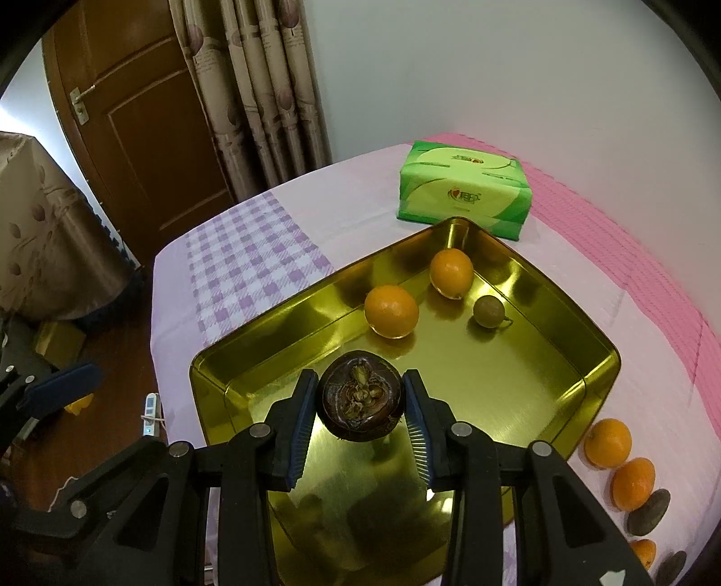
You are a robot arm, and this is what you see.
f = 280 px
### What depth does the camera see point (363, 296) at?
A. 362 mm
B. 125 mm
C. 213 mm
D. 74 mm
C. 213 mm

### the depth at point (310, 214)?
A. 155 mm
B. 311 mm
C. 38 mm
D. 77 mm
B. 311 mm

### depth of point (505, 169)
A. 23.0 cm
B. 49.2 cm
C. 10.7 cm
A. 23.0 cm

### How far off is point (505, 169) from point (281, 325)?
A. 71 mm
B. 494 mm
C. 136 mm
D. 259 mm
D. 259 mm

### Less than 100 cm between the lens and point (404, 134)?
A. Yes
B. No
A. Yes

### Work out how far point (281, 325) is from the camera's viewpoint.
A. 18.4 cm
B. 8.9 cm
A. 18.4 cm

